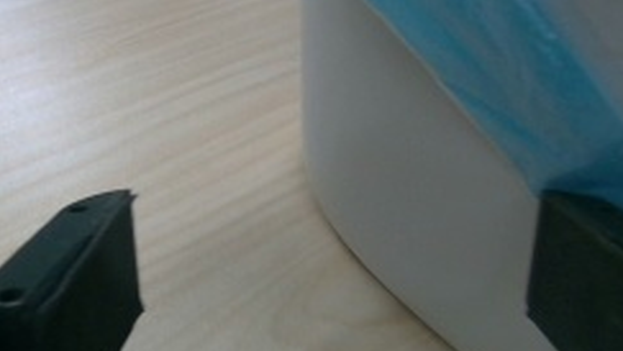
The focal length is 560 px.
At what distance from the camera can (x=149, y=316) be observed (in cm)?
17.2

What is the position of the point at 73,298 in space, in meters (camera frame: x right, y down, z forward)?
(-0.033, 0.017, 0.075)

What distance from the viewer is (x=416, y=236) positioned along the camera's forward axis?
0.157 meters

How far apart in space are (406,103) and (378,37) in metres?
0.026

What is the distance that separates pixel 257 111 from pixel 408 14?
13.2cm

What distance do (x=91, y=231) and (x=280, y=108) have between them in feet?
0.520

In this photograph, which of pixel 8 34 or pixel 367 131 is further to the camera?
pixel 8 34

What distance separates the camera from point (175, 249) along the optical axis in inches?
7.42

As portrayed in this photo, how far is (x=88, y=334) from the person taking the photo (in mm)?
79

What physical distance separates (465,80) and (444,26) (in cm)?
1.2

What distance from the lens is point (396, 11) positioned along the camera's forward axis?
0.347 feet

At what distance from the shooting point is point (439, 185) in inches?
5.52

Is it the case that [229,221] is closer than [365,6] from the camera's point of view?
No

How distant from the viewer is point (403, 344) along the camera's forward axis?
0.171 meters

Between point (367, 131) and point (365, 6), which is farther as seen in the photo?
point (367, 131)

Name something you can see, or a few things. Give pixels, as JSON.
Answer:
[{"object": "translucent blue bin liner", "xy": [521, 90]}]

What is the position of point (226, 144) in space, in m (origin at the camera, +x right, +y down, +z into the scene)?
(-0.034, -0.012, 0.221)

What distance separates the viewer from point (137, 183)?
20.6 cm
